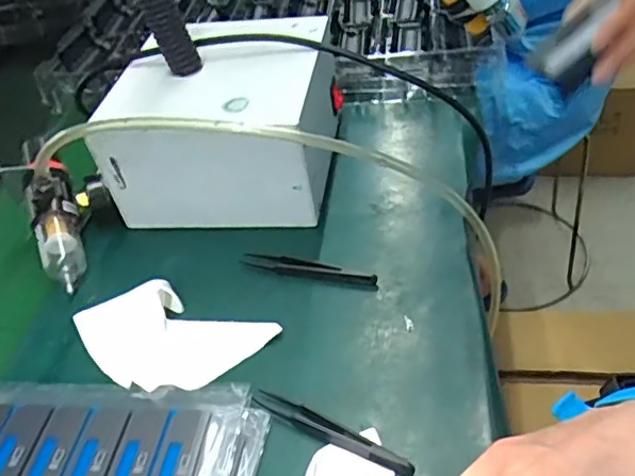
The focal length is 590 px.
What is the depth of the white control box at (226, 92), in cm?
53.2
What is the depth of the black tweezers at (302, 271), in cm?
45.7
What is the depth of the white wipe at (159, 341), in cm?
42.3
